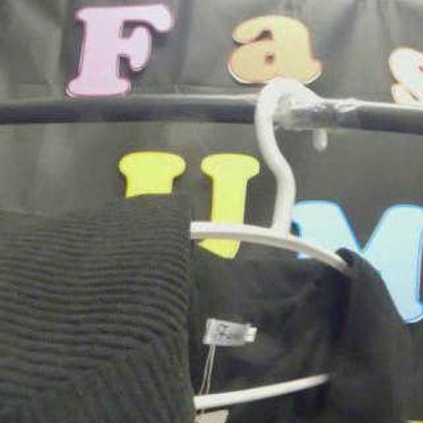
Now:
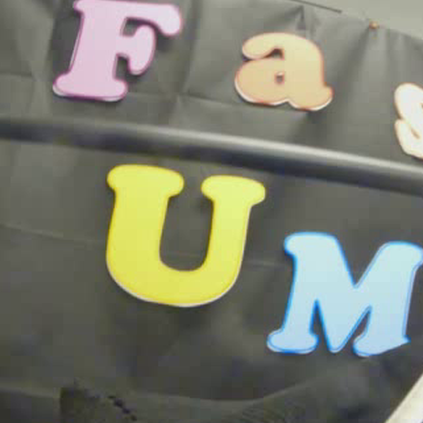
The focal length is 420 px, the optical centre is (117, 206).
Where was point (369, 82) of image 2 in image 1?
[361, 51]
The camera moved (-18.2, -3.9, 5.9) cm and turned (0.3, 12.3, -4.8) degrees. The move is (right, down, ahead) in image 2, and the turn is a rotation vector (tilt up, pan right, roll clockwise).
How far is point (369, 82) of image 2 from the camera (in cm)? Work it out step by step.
In image 1: (361, 51)
Lens distortion: too large to triangulate
Estimated depth ≈ 86.4 cm
